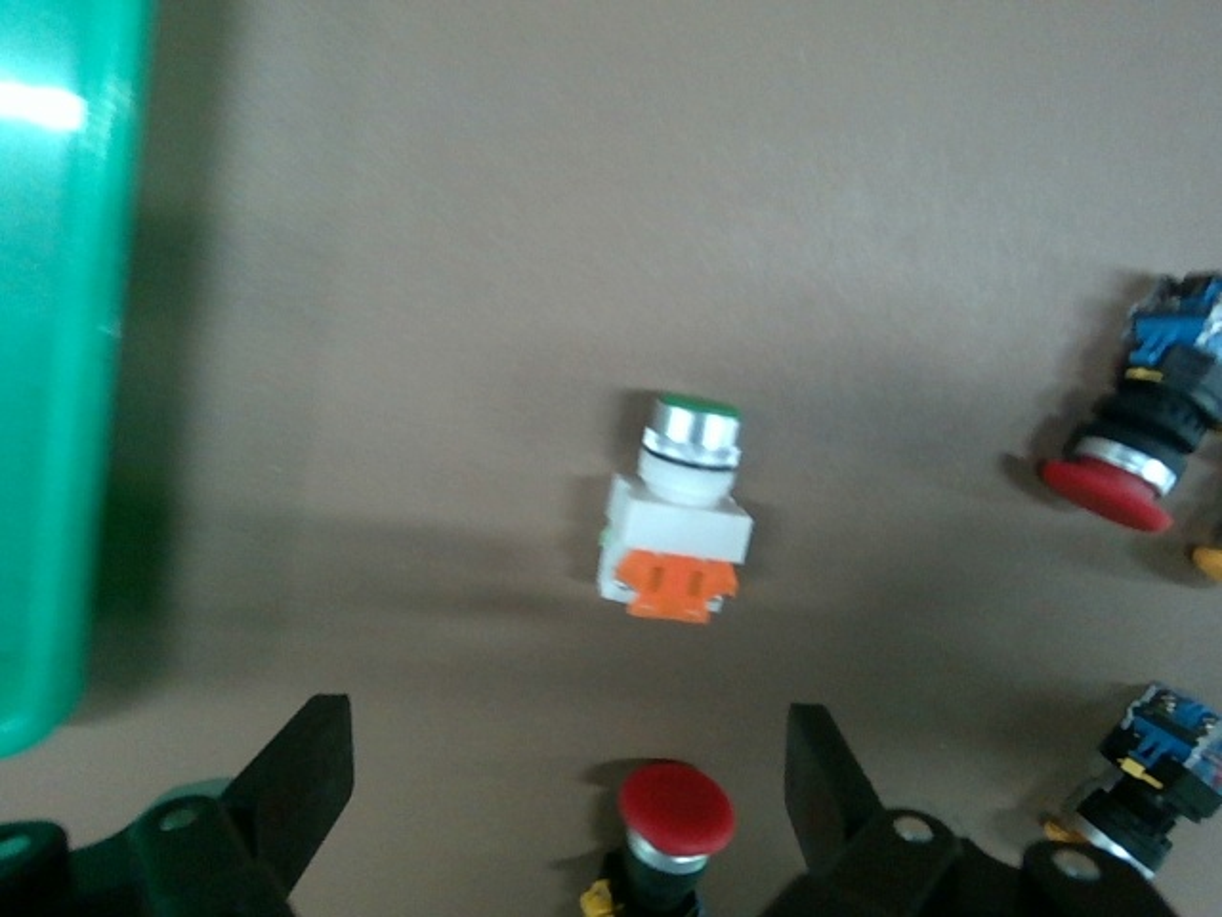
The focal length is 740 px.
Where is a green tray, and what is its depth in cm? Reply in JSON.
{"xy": [73, 56], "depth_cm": 18.0}
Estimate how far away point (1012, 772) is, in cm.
28.5
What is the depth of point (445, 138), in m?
0.200
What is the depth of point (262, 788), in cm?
11.6
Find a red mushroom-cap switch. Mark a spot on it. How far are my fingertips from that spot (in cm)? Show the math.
Where the fingertips would meet: pixel (570, 746), depth ≈ 16.4 cm
Red mushroom-cap switch: pixel (673, 803), depth ≈ 24.3 cm
Ahead = object depth − fingertip depth = 24.3 − 16.4 = 7.9 cm
Right of the fingertips ≈ 2.9 cm
Down from the fingertips ≈ 4.9 cm
Distance = √(ahead² + right² + down²) = √(7.9² + 2.9² + 4.9²) = 9.7 cm
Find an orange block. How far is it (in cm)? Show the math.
Location: (673, 583)
Edges: (621, 581), (733, 595)
Span in pixels = √((733 − 621)² + (595 − 581)²) = 113 px
Real span ≈ 3.3 cm
Depth = focal length × real span / span in pixels = 740 × 3.3 / 113 = 21.6 cm
